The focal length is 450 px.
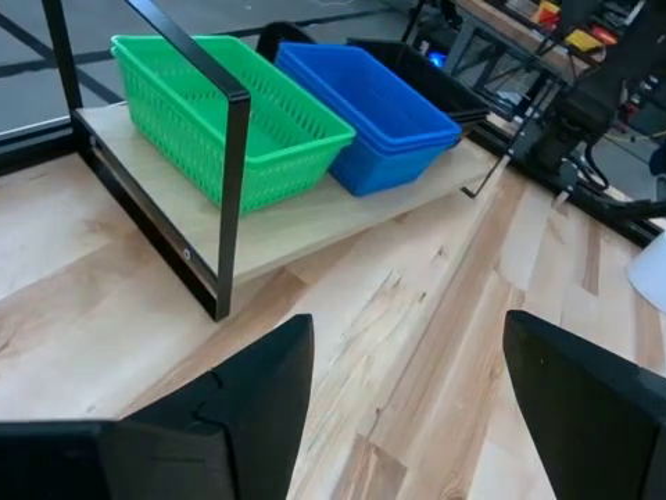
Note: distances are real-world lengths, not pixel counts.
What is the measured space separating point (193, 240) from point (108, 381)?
9.8 cm

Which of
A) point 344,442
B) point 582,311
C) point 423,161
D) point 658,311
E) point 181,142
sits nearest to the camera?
point 344,442

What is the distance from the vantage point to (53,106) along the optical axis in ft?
5.236

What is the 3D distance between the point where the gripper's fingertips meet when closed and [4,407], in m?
0.240

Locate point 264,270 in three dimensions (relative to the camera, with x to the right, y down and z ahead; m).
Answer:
(-0.047, 0.014, 0.317)

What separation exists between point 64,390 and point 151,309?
0.234 feet

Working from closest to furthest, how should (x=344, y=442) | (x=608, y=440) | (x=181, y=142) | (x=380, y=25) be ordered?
(x=608, y=440) < (x=344, y=442) < (x=181, y=142) < (x=380, y=25)

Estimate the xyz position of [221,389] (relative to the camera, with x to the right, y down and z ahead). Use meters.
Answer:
(-0.016, 0.021, 0.068)

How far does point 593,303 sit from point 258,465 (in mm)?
552

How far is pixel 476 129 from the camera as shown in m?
0.732

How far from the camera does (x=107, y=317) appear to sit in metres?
0.298

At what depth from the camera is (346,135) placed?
0.347 m

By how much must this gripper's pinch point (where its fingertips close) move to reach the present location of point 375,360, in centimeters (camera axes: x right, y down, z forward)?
(1.5, 6.5, 23.8)

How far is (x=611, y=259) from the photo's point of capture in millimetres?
614

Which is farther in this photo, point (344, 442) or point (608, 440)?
point (344, 442)

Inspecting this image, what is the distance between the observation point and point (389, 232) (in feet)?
1.539

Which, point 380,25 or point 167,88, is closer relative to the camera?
point 167,88

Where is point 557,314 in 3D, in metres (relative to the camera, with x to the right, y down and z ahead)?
(0.245, 0.071, 0.472)

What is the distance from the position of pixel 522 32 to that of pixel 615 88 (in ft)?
4.561

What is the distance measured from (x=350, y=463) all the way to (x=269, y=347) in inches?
9.07

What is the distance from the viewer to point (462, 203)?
56.9 cm

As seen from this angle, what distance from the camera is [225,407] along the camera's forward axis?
6.3 centimetres

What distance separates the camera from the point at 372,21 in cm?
359.8

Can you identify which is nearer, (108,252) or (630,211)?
(108,252)

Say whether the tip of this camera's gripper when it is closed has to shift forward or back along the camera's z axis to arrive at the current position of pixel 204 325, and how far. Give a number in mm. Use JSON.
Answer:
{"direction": "forward", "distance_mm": 209}

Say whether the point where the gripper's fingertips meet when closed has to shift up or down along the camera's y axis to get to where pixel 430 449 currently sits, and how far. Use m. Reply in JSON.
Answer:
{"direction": "down", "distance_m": 0.119}

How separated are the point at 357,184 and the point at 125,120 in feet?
0.638
